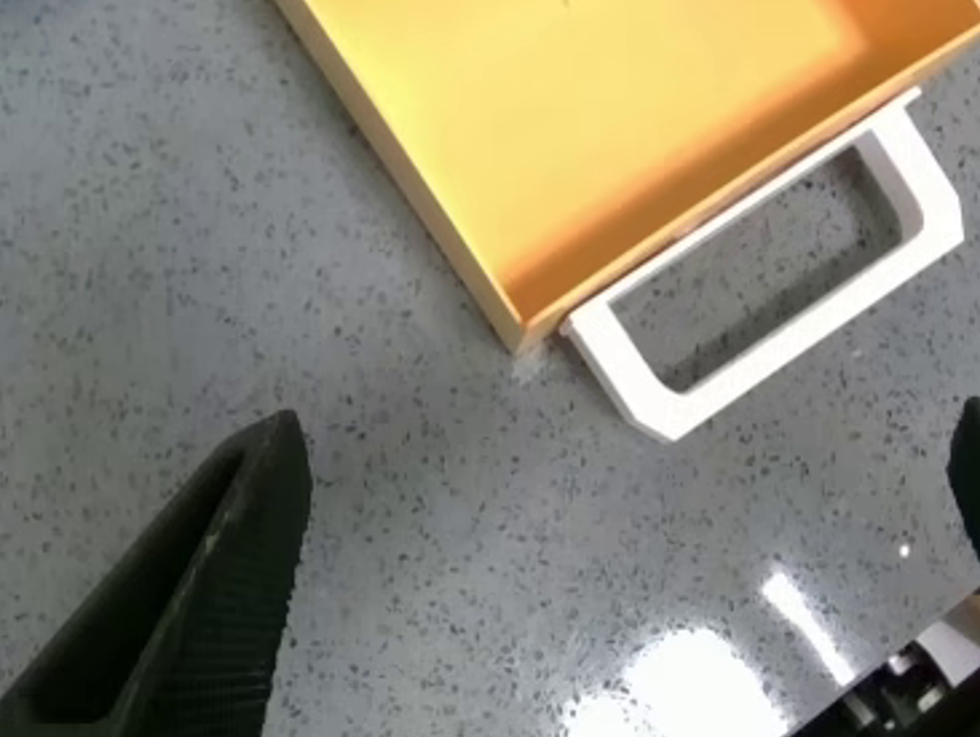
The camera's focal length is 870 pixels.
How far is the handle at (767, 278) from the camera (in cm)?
32.1
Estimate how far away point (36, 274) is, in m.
0.311
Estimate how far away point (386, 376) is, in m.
0.323
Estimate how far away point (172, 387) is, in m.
0.314
